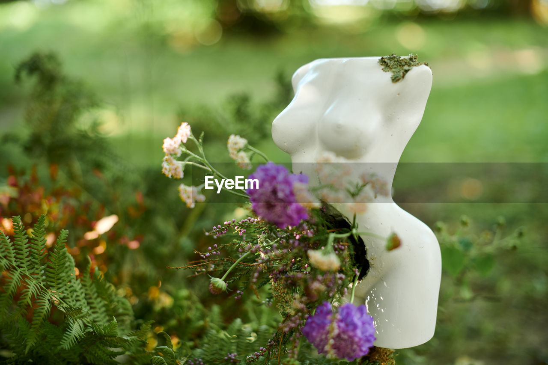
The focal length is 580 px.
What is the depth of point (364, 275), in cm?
44.0
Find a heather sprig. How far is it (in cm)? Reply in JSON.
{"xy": [281, 270], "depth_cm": 39.4}
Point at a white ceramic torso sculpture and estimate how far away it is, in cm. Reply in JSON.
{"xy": [364, 140], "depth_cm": 41.0}
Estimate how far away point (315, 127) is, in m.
0.433
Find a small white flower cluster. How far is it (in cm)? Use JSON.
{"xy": [179, 165], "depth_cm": 41.2}
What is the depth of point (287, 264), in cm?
39.2
